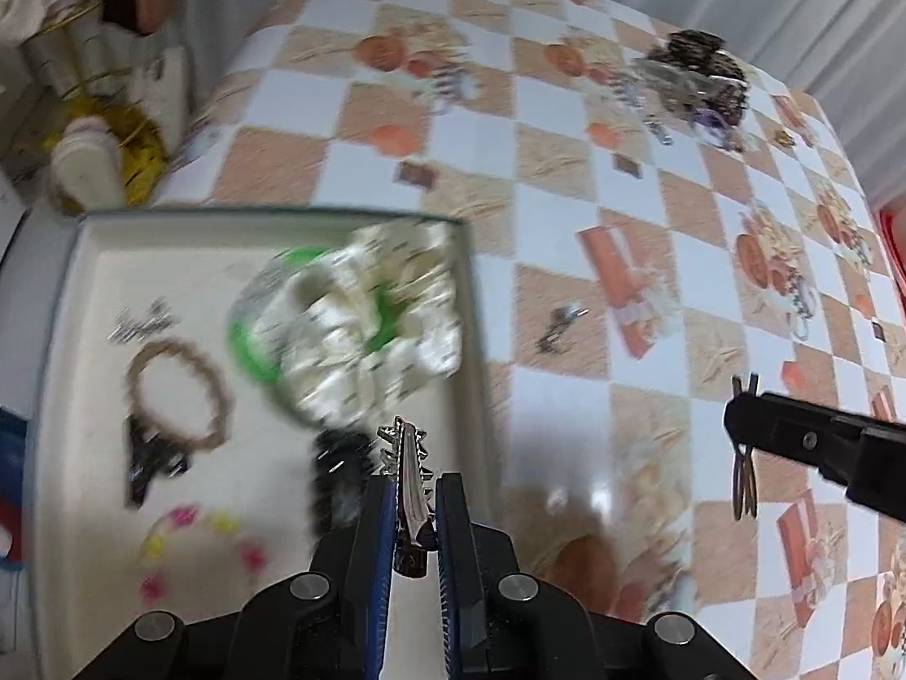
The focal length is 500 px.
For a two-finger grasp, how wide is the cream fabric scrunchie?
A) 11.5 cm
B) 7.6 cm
B
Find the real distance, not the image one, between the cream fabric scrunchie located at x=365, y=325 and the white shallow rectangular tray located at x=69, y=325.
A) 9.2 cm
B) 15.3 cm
B
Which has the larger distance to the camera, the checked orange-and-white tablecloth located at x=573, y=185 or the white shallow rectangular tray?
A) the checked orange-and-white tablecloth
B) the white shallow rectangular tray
A
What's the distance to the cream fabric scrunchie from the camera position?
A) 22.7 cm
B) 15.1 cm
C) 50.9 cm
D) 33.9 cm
A
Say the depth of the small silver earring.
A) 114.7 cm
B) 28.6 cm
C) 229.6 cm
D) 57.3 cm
B
